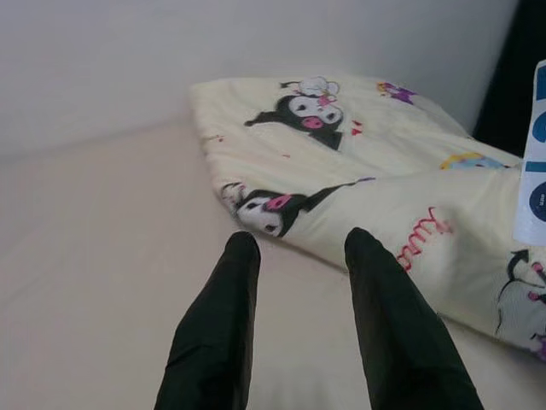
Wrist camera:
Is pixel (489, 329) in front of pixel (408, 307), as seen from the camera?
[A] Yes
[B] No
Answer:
[B] No
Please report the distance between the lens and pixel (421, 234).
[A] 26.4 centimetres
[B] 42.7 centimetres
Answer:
[B] 42.7 centimetres
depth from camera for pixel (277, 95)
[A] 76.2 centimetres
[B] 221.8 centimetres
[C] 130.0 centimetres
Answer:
[A] 76.2 centimetres
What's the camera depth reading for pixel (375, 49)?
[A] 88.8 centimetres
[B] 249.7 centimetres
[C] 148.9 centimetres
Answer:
[A] 88.8 centimetres
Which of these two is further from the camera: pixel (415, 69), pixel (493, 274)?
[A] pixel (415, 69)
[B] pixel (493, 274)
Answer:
[A] pixel (415, 69)
